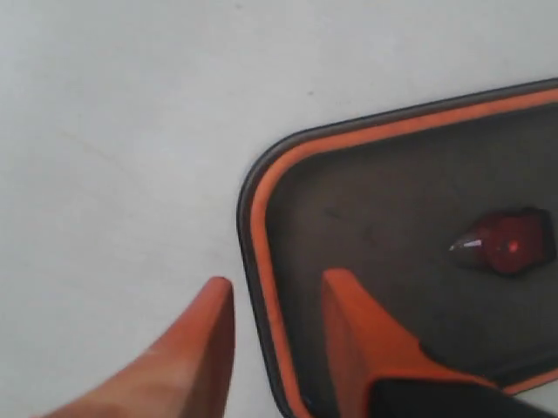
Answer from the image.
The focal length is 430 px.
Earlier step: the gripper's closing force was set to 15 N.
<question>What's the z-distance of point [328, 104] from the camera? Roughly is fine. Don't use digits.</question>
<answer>Two hundred six millimetres.</answer>
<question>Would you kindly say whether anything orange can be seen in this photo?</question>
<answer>Yes, there is.</answer>
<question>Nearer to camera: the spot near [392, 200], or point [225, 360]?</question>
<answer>Point [225, 360].</answer>
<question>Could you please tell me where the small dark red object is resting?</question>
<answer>The small dark red object is in the dark tray with the orange rim.</answer>
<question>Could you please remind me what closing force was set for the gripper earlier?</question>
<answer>The gripper's closing force was set to 15 N.</answer>
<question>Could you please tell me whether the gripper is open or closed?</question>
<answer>It is open.</answer>
